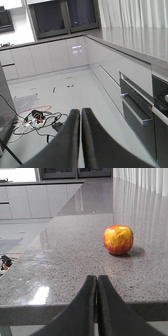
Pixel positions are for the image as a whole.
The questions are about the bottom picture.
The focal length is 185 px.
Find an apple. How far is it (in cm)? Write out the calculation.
Pixel: (118, 239)
Edges: (103, 240), (133, 240)
Apparent size = 133 - 103 = 30 px
Actual size ~ 7.0 cm
Depth = focal length * actual size / apparent size = 185 * 7.0 / 30 = 43.2 cm
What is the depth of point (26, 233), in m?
3.411
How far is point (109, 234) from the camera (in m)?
0.430
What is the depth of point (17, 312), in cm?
29.3
